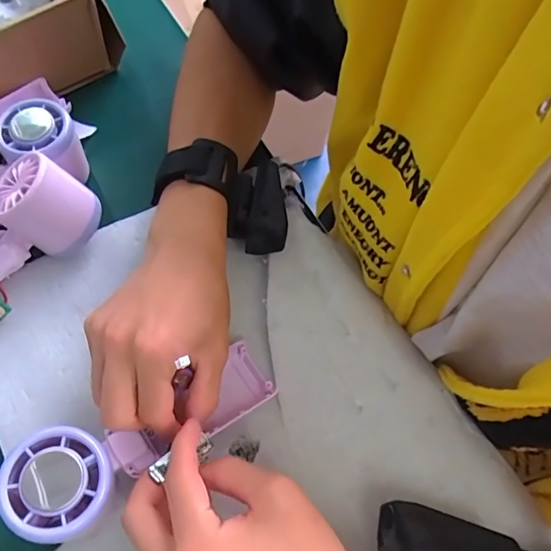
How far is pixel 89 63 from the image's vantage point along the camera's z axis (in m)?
0.408

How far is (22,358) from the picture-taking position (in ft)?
0.947

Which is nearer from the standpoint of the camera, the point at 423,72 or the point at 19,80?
the point at 423,72

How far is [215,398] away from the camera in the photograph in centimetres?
26.1

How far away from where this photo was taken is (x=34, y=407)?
27.7 centimetres

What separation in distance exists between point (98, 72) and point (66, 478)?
1.177 feet

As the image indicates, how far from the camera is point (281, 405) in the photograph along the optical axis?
291 millimetres

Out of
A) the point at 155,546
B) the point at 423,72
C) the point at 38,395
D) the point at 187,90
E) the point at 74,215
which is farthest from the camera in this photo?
the point at 187,90

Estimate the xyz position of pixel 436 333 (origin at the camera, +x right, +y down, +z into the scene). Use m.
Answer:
(0.099, 0.039, 0.299)

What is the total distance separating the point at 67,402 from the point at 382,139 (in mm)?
253

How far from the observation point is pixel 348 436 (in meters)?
0.290

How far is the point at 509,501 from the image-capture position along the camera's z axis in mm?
292

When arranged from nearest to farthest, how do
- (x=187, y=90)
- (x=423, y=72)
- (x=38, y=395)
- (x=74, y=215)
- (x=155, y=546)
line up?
(x=155, y=546), (x=423, y=72), (x=38, y=395), (x=74, y=215), (x=187, y=90)

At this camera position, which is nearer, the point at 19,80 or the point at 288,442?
the point at 288,442

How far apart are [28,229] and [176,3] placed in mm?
1135

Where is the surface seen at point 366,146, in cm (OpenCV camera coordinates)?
(5.0, -7.2, 27.8)

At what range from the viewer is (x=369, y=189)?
0.296 meters

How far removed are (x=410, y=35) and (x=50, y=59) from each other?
297mm

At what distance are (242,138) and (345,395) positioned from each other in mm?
210

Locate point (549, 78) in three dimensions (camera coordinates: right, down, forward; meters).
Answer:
(0.092, -0.066, 0.176)

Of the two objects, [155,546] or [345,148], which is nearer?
[155,546]

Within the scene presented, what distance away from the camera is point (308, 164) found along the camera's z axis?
1364 mm

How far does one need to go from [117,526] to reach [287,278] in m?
0.197
